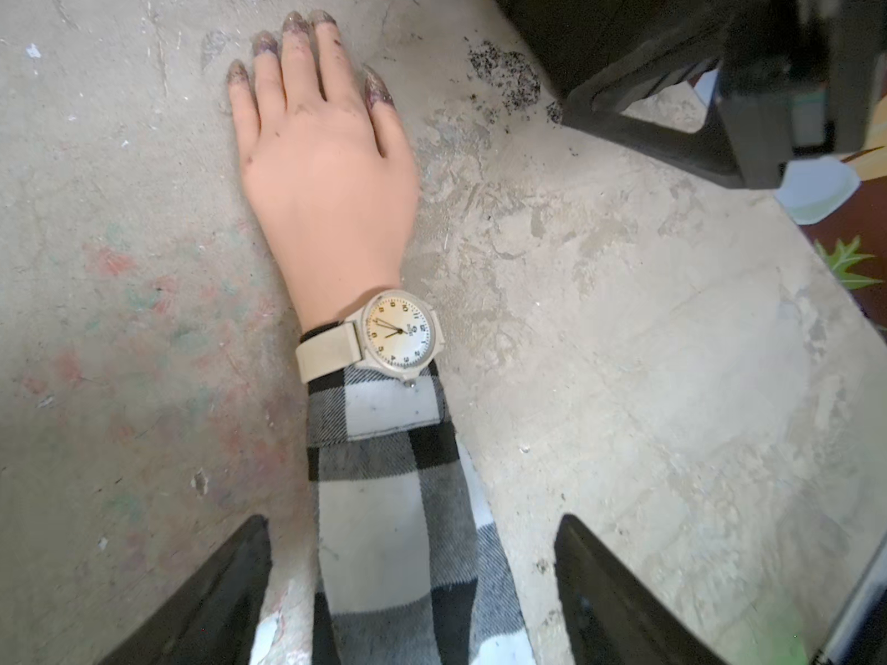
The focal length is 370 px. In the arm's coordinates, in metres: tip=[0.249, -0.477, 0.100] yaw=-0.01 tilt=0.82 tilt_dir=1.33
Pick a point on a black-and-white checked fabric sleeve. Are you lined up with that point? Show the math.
Black-and-white checked fabric sleeve: at (415, 599)
Spot straight below the gripper: (392, 517)
Offset right in the picture: about 0.008 m
Offset up in the picture: about -0.025 m
Picture right, in the arm's axes = (cos(yaw), sin(yaw)) = (cos(-0.01), sin(-0.01)) = (1.000, -0.010)
Picture up, in the arm's axes = (-sin(yaw), cos(yaw)) = (0.010, 1.000)
Move = offset right * picture right + offset up * picture up = 0.008 * (1.000, -0.010) + (-0.025) * (0.010, 1.000) = (0.008, -0.025) m
Goal = tip + move = (0.249, -0.477) + (0.008, -0.025) = (0.257, -0.502) m
Length of the move = sqrt(0.008^2 + (-0.025)^2) = 0.026 m
Lined up (within 0.02 m)? 0.026 >= 0.02, so no
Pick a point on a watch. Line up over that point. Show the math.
Watch: at (389, 338)
Spot straight below the gripper: (392, 517)
Offset right in the picture: about -0.004 m
Offset up in the picture: about 0.059 m
Picture right, in the arm's axes = (cos(yaw), sin(yaw)) = (cos(-0.01), sin(-0.01)) = (1.000, -0.010)
Picture up, in the arm's axes = (-sin(yaw), cos(yaw)) = (0.010, 1.000)
Move = offset right * picture right + offset up * picture up = -0.004 * (1.000, -0.010) + 0.059 * (0.010, 1.000) = (-0.003, 0.059) m
Goal = tip + move = (0.249, -0.477) + (-0.003, 0.059) = (0.246, -0.418) m
Length of the move = sqrt((-0.003)^2 + 0.059^2) = 0.059 m
Lined up before moving (within 0.02 m)? 0.059 >= 0.02, so no
